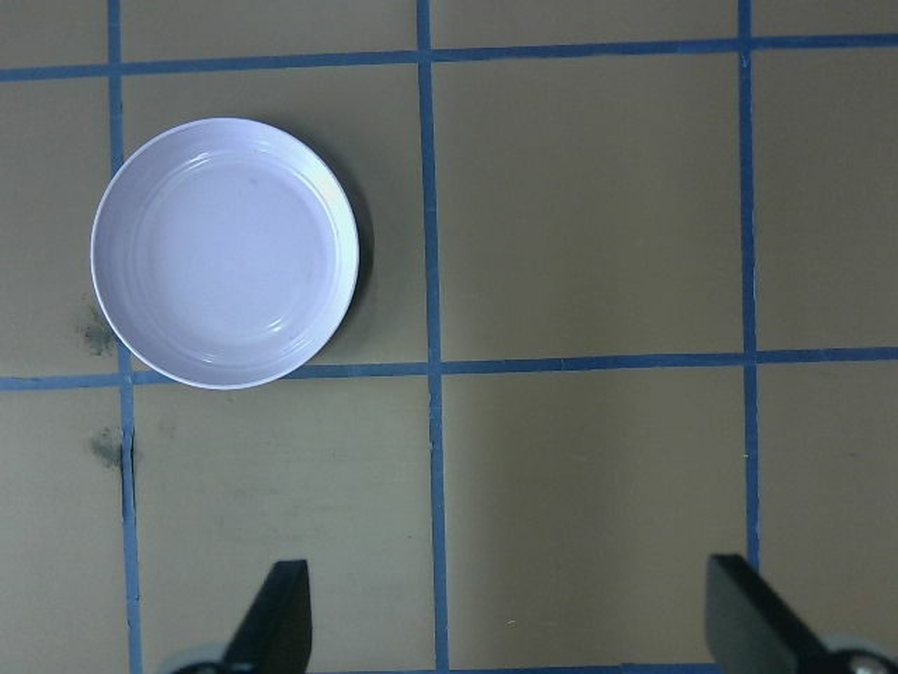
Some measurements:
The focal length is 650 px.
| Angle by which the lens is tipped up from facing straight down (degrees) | 2 |
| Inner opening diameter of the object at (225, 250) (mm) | 188 |
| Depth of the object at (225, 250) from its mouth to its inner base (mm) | 23 |
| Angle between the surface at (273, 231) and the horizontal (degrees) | 1 |
